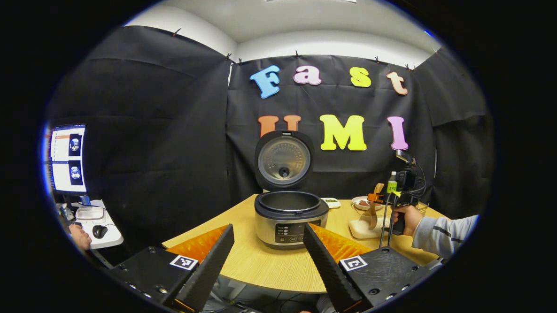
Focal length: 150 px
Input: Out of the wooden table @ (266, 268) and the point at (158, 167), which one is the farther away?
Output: The point at (158, 167).
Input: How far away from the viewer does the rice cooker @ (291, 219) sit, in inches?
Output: Roughly 13.4 inches.
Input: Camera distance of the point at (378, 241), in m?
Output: Roughly 0.330 metres.
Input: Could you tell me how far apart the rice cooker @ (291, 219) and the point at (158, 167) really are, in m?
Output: Roughly 0.813 metres.
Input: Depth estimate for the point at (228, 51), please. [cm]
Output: Roughly 120.6 centimetres.
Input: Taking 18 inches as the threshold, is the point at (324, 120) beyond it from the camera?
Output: Yes.
